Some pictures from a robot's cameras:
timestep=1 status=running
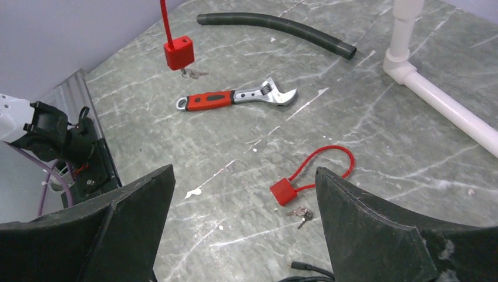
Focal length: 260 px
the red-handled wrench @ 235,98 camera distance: 502 millimetres
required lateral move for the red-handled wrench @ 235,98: Left
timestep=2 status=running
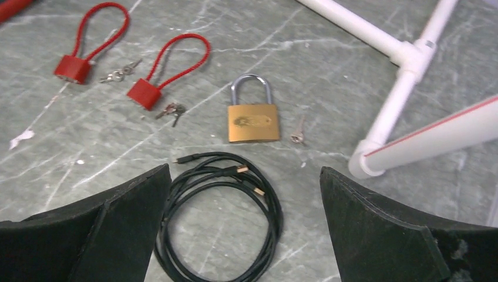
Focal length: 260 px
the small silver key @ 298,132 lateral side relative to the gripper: Right
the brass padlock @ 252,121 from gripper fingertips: 195 millimetres
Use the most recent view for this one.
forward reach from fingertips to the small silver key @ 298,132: 156 millimetres
